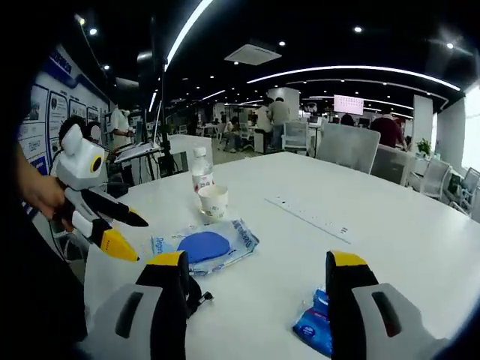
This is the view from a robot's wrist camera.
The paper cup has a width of 6.3 cm.
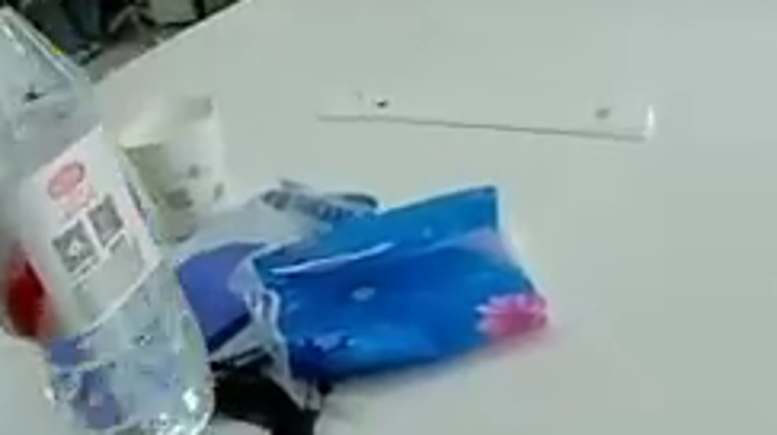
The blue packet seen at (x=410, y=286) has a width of 8.1 cm.
